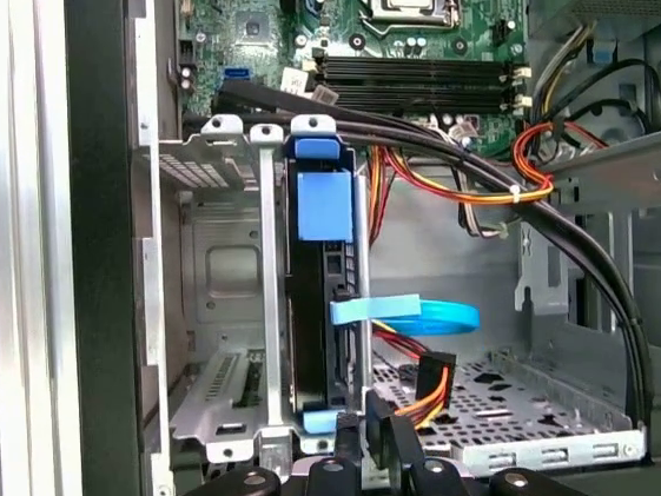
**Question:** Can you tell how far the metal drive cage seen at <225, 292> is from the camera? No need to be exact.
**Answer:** around 13 inches

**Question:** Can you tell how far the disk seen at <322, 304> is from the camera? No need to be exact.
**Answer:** around 7 inches

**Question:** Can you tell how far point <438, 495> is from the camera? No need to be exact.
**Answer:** around 4 inches

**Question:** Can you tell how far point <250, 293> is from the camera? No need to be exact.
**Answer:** around 13 inches

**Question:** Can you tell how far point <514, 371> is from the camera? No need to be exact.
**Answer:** around 12 inches

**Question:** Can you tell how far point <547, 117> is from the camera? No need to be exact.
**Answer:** around 13 inches

